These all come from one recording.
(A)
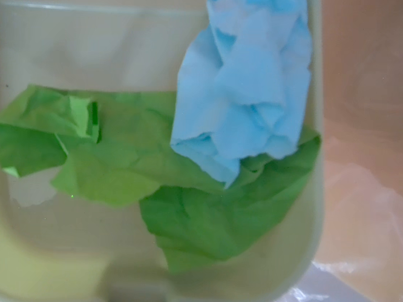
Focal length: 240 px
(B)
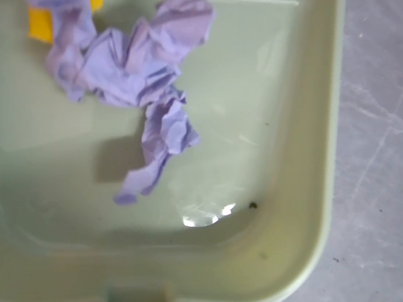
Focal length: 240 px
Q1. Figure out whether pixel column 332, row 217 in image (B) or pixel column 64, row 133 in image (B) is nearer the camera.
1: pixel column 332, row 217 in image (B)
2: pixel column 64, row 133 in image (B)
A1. 2

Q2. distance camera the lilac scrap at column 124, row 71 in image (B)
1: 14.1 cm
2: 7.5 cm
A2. 2

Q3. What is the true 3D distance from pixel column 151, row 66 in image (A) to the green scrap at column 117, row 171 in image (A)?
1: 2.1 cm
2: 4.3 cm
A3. 2

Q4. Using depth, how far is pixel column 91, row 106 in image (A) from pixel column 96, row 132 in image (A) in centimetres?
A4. 1.0 cm

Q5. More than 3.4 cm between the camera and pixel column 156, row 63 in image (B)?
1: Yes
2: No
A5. 1

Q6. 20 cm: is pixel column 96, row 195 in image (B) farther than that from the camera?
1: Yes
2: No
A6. 2

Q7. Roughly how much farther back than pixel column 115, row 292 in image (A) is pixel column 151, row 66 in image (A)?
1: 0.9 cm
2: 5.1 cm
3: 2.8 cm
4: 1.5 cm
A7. 3

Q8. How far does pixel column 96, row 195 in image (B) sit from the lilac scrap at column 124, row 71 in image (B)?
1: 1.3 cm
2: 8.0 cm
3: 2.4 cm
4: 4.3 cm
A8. 4

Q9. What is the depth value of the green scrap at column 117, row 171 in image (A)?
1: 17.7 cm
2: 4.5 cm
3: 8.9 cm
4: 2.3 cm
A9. 3

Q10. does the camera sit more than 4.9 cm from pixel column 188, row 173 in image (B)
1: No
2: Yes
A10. 2

